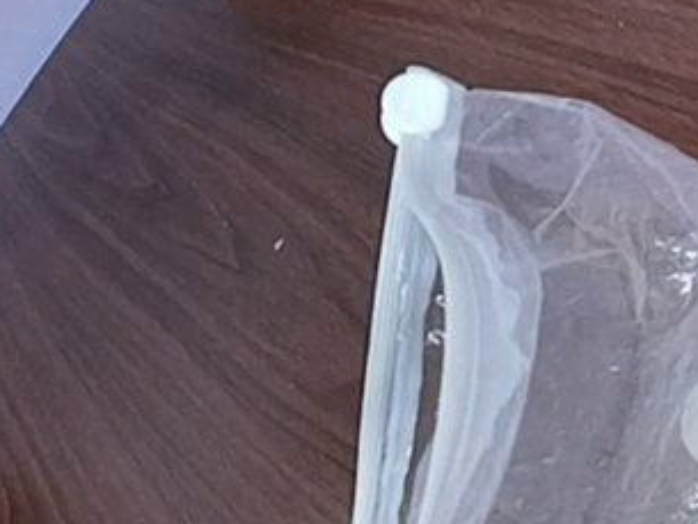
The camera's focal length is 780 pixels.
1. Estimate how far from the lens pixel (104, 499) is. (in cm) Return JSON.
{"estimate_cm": 32.2}
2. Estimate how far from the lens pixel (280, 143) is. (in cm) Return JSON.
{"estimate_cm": 35.0}
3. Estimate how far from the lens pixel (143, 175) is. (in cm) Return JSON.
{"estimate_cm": 40.9}
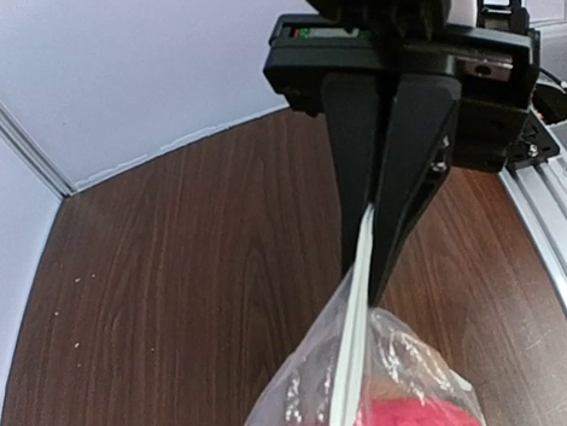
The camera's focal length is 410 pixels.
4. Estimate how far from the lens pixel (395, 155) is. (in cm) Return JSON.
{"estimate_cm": 12.4}
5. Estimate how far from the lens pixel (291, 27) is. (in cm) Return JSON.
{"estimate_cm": 14.5}
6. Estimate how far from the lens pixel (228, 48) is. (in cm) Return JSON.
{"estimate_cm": 59.2}
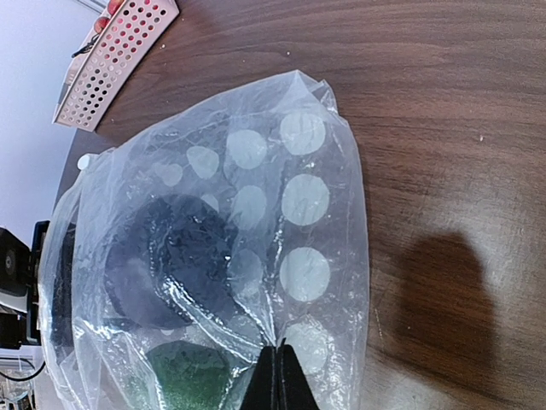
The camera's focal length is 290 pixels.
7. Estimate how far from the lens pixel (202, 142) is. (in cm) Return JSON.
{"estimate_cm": 19.5}
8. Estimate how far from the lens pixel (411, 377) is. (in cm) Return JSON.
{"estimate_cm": 10.7}
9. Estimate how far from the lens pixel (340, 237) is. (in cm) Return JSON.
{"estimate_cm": 14.1}
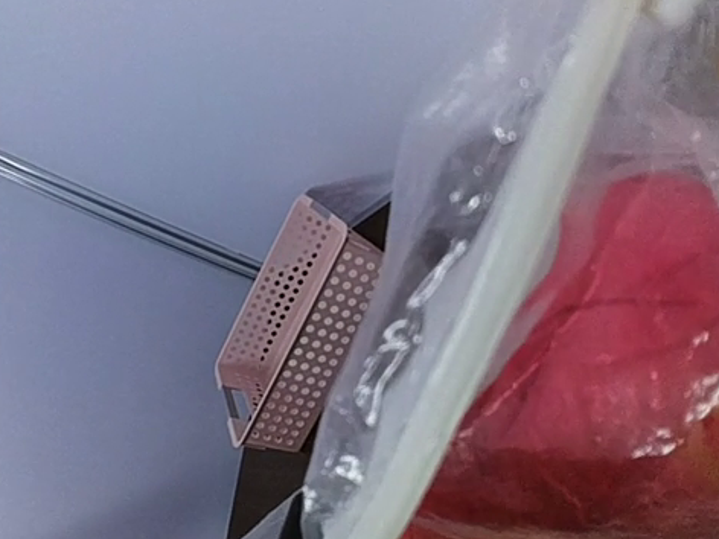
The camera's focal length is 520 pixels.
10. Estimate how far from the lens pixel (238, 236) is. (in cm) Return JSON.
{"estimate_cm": 86.5}
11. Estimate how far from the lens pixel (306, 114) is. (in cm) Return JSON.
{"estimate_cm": 59.2}
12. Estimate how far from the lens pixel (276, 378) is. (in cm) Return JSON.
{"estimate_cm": 56.0}
